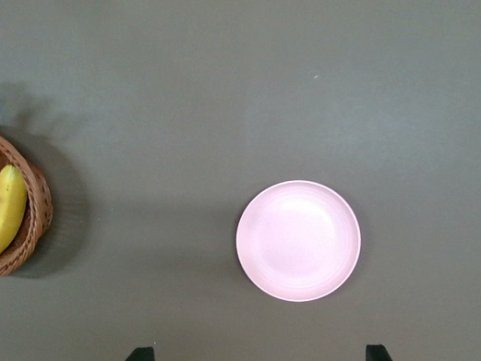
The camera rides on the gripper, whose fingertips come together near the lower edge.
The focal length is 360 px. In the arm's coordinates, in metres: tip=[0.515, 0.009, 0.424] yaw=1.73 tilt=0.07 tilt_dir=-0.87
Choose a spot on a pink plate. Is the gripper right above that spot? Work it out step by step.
Pink plate: at (297, 230)
Where the gripper would land: (291, 220)
Error right in the picture ≈ 0.010 m
Error up in the picture ≈ -0.016 m
Picture right, in the arm's axes = (cos(yaw), sin(yaw)) = (cos(1.73), sin(1.73)) = (-0.159, 0.987)
Picture up, in the arm's axes = (-sin(yaw), cos(yaw)) = (-0.987, -0.159)
Move = error right × picture right + error up × picture up = 0.010 × (-0.159, 0.987) + (-0.016) × (-0.987, -0.159) = (0.014, 0.012) m
Target = tip + move = (0.515, 0.009) + (0.014, 0.012) = (0.529, 0.021) m
Distance to move = √(0.014² + 0.012²) = 0.018 m
Lined up (within 0.02 m)? 0.018 < 0.02, so yes
